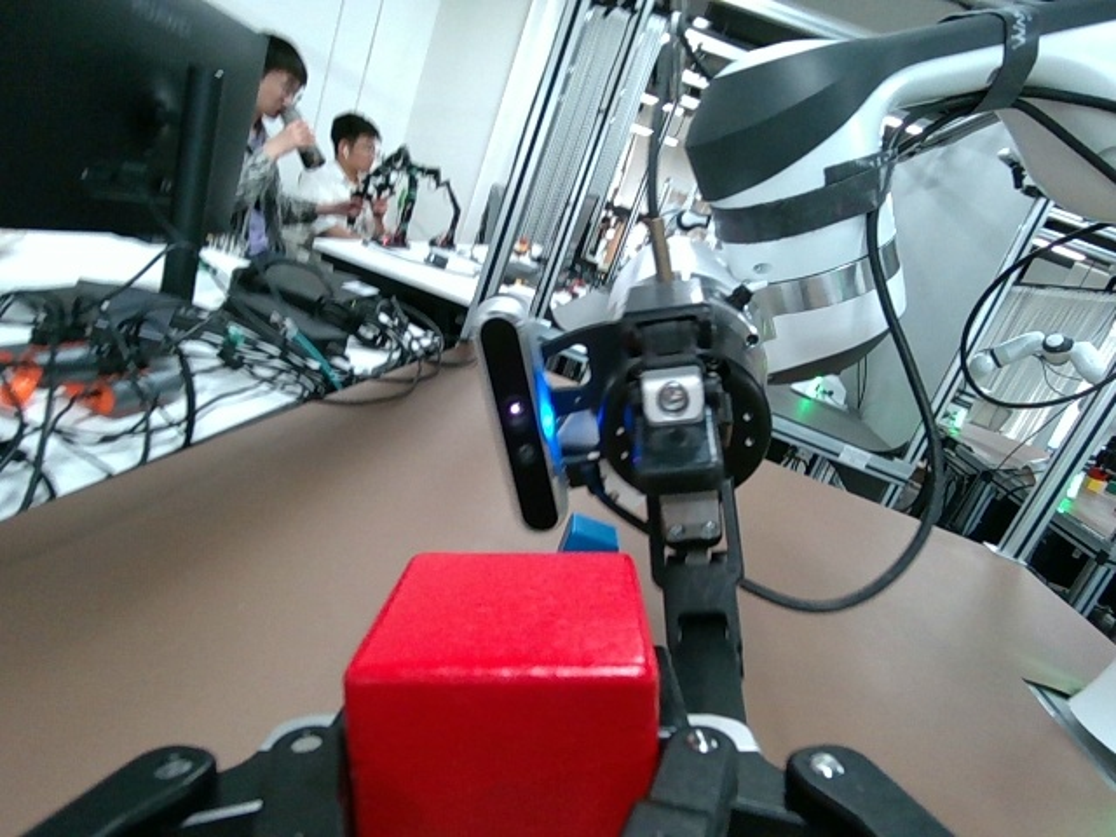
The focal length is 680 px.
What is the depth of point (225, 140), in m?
1.016
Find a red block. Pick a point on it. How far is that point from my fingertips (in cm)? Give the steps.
Where the fingertips would meet: at (521, 681), depth ≈ 16.4 cm
Red block: at (501, 679), depth ≈ 10.5 cm
Forward = object depth − fingertip depth = 10.5 − 16.4 = -5.9 cm
Right of the fingertips ≈ 0.1 cm
Down from the fingertips ≈ -2.3 cm
Distance = √(forward² + right² + down²) = √((-5.9)² + 0.1² + (-2.3)²) = 6.3 cm
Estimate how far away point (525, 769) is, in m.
0.107
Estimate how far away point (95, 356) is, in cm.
66.7
